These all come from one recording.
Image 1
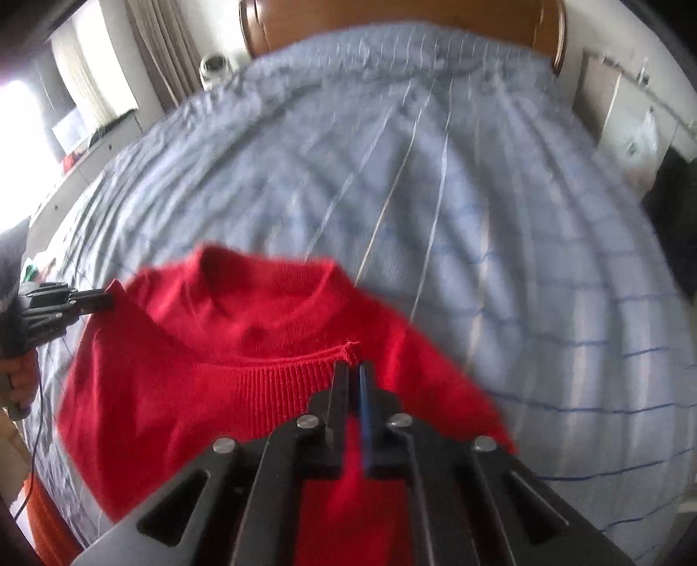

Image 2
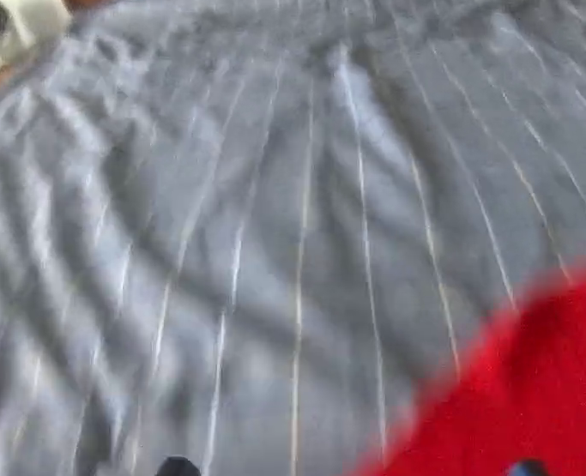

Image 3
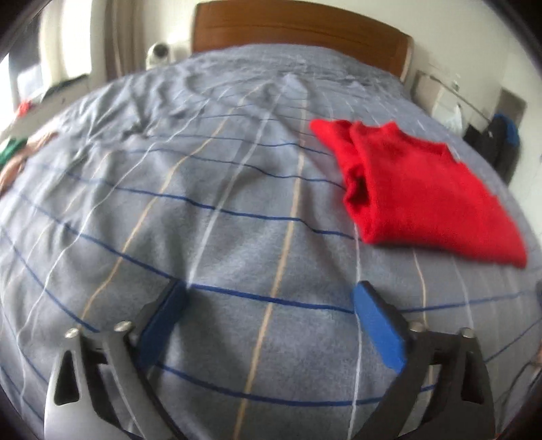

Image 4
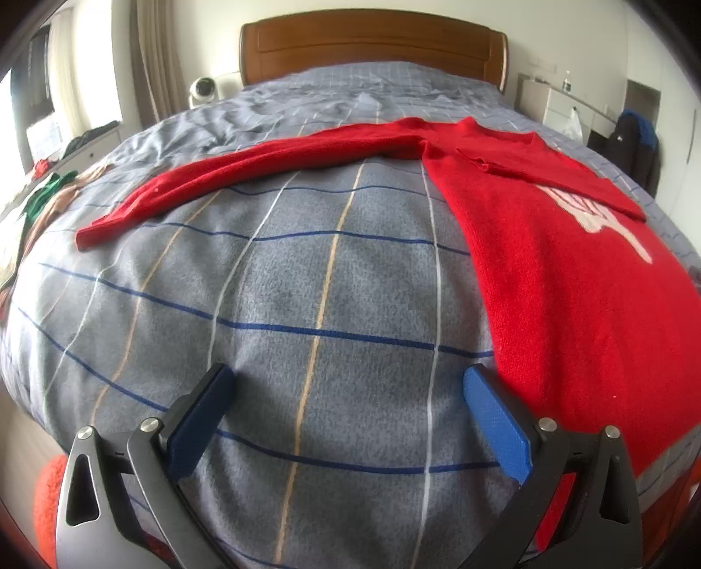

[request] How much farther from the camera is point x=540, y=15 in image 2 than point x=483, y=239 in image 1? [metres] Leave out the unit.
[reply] 0.726
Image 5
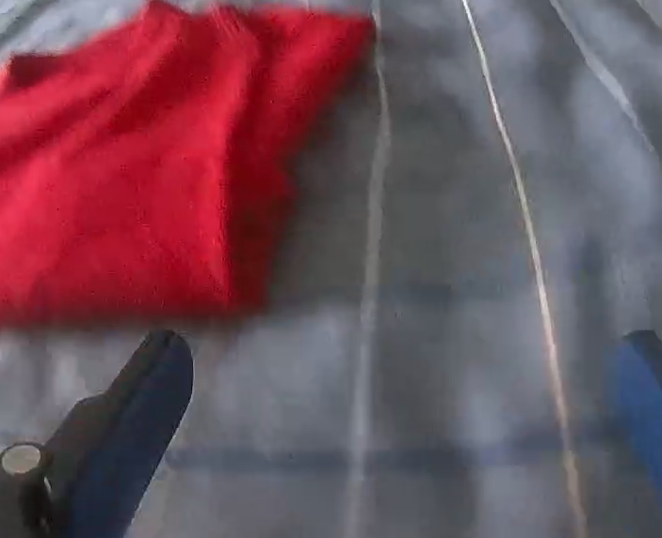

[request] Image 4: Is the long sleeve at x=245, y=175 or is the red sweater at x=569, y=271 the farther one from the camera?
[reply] long sleeve
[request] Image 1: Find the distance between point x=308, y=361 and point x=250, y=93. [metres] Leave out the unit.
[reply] 0.825
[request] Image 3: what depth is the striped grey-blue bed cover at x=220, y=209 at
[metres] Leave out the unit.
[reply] 0.129
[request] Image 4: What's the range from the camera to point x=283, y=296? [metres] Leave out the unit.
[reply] 0.111
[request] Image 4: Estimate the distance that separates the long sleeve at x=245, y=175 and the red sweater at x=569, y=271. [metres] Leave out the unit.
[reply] 0.222
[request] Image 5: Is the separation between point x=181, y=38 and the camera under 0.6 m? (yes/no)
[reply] Yes.
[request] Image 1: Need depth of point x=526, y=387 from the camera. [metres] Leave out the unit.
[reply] 0.146
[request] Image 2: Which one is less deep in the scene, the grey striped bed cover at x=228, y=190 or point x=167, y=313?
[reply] point x=167, y=313
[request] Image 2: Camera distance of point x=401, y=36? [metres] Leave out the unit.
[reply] 0.838
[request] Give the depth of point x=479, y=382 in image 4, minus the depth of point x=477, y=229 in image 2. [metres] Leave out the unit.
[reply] -0.311
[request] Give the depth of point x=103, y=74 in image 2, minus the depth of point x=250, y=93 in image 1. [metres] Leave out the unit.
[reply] 0.308
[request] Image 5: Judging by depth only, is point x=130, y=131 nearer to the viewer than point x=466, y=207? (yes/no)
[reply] No.
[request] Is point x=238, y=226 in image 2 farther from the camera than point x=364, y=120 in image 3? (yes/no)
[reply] Yes.
